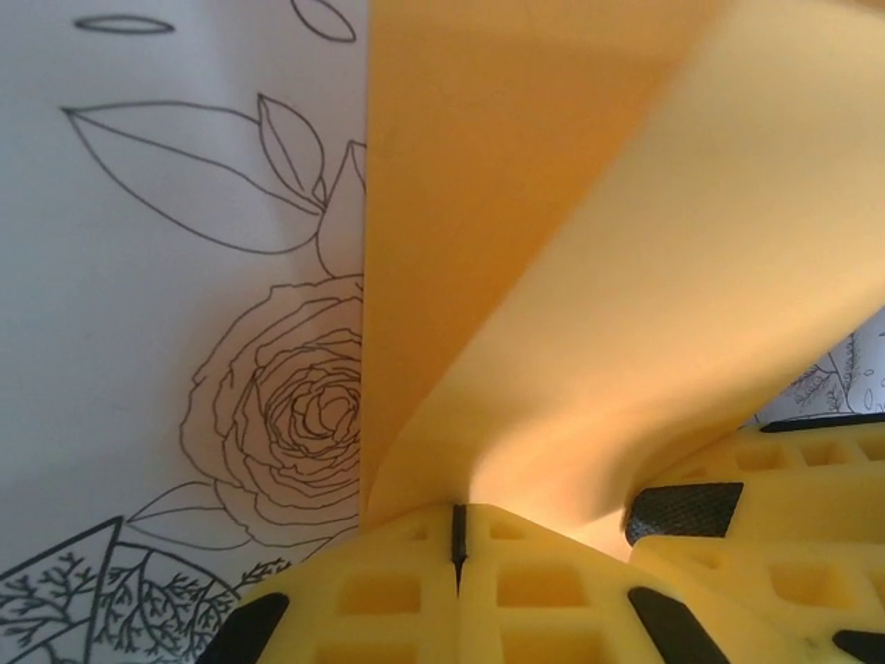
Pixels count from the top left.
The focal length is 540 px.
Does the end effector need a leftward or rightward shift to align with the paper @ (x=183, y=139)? left
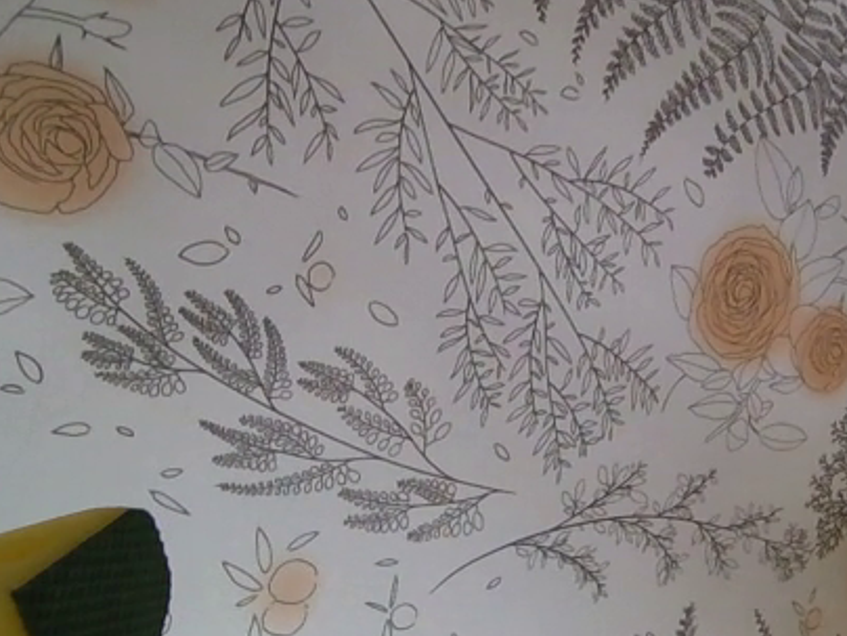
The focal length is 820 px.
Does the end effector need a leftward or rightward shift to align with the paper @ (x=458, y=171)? left
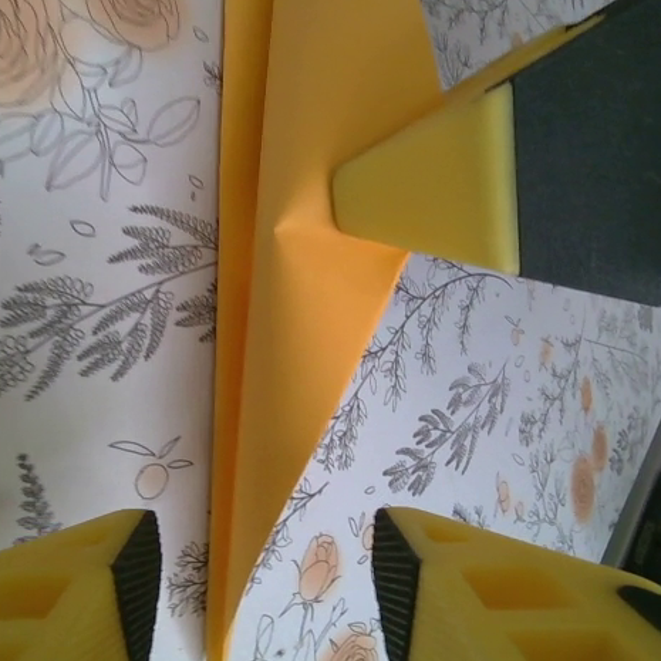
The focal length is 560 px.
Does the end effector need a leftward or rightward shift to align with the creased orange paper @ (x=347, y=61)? right
